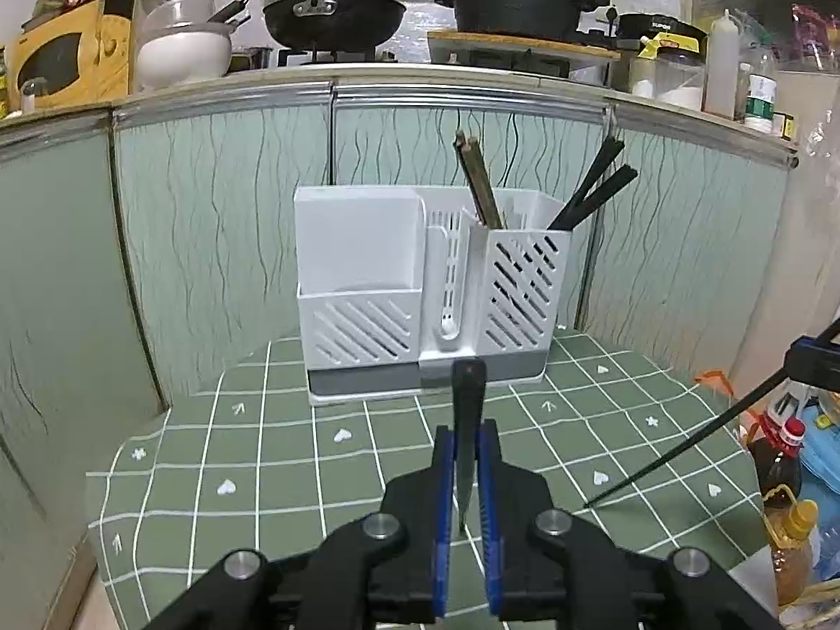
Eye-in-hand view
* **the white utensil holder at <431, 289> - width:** 23.8 cm.
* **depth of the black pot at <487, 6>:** 74.5 cm.
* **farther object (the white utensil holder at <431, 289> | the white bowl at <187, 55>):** The white bowl.
